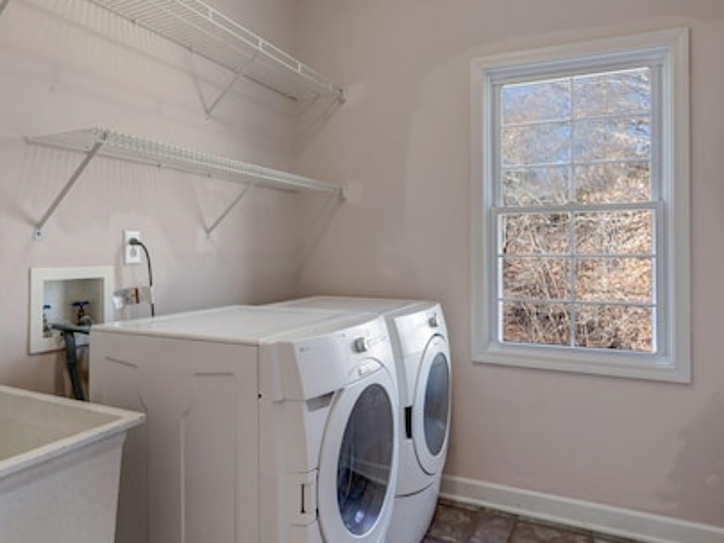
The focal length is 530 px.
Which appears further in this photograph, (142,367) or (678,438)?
(678,438)

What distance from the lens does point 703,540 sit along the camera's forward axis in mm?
2105

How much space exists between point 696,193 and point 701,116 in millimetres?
298

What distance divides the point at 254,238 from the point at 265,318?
91 cm

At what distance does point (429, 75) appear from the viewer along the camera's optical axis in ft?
8.35

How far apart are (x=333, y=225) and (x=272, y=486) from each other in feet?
5.54

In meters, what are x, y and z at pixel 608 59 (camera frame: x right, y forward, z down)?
(1.05, 2.28, -0.90)

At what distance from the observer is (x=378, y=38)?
8.74ft

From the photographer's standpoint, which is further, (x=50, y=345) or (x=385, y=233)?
(x=385, y=233)

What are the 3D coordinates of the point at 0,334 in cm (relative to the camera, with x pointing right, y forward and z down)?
(-102, 147, 18)

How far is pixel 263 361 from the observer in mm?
1269

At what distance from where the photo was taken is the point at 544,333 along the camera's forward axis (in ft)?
8.06

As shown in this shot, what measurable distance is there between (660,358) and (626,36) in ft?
4.38

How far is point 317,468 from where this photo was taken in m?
1.31

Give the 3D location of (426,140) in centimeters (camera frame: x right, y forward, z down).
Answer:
(31, 255, -63)

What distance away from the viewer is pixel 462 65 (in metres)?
2.48

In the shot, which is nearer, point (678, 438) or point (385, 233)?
point (678, 438)

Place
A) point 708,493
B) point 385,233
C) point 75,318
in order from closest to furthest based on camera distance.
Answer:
point 75,318, point 708,493, point 385,233

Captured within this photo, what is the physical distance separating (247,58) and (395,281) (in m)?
1.23

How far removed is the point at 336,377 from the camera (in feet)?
4.53

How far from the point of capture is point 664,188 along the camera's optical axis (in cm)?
224

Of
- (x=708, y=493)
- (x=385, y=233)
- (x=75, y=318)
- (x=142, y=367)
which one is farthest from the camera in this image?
(x=385, y=233)

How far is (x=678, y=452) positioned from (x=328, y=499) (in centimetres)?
158
